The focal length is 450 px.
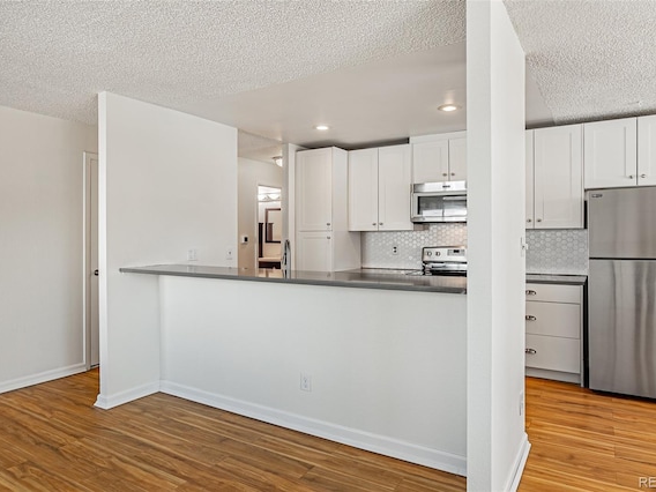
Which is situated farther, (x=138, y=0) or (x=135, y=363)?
(x=135, y=363)

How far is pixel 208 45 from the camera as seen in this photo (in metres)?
2.53

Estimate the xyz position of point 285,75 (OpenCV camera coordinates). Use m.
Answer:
(-0.27, -1.11, 2.97)

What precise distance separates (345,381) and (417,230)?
2761 millimetres

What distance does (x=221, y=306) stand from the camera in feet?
10.7

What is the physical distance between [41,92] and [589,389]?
475cm

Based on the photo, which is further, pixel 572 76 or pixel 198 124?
pixel 198 124

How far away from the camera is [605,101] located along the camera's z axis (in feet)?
11.0

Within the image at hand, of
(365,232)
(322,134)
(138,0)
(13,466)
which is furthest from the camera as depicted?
(365,232)

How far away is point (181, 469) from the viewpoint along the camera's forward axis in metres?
2.40

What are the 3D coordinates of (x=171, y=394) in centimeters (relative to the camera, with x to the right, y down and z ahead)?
(-120, 114, 353)

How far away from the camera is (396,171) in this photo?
4859 mm

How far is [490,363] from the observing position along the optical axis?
179 cm

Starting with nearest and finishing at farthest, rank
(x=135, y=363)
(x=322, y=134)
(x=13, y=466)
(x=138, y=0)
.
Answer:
(x=138, y=0)
(x=13, y=466)
(x=135, y=363)
(x=322, y=134)

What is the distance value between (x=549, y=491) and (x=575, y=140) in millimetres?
2928

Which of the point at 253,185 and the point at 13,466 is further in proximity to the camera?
the point at 253,185

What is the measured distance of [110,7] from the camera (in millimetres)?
2130

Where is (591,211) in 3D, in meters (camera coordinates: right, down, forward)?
(2.09, -0.27, 3.51)

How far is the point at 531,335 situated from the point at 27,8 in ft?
13.4

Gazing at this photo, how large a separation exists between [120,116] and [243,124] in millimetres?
1121

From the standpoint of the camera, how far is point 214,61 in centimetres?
275

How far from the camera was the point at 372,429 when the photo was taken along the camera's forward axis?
2553 mm

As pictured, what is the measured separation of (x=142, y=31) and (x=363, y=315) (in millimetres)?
1907
